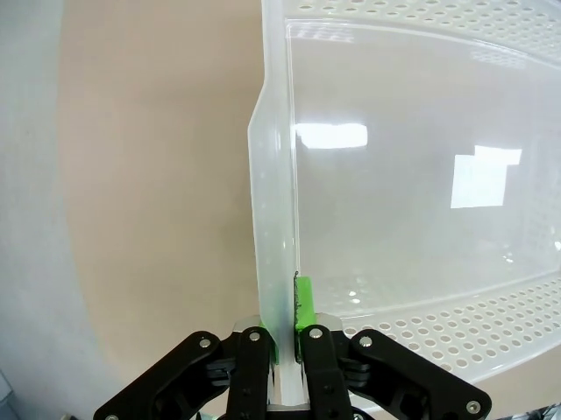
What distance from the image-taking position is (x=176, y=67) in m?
0.223

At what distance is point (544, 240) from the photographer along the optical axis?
0.217 metres

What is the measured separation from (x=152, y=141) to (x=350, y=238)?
0.174m

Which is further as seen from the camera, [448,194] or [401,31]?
[448,194]

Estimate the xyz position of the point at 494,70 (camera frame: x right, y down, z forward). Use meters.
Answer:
(0.150, -0.101, 0.170)

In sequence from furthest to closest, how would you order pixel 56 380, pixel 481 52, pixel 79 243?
pixel 56 380 → pixel 79 243 → pixel 481 52

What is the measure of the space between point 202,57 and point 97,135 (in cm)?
12.1

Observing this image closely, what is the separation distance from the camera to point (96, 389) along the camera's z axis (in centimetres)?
36.7

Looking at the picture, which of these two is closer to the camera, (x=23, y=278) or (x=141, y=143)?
(x=141, y=143)

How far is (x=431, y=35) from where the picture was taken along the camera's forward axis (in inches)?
6.54

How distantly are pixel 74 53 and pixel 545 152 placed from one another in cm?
42.2

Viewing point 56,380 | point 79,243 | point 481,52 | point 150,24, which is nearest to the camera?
point 481,52

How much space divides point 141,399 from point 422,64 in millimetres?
223

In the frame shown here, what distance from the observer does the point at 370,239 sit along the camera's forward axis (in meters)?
0.213

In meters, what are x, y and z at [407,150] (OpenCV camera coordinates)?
(0.083, -0.042, 0.193)

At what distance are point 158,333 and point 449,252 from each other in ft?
0.942

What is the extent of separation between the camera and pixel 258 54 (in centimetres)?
21.2

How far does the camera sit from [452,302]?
0.719 ft

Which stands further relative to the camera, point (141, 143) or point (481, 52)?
point (141, 143)

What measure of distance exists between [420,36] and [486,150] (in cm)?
9.2

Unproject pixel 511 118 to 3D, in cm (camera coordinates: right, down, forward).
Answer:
(16.8, -7.0, 18.0)

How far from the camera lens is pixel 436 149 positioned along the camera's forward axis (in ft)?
0.628

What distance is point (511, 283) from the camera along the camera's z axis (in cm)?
22.3
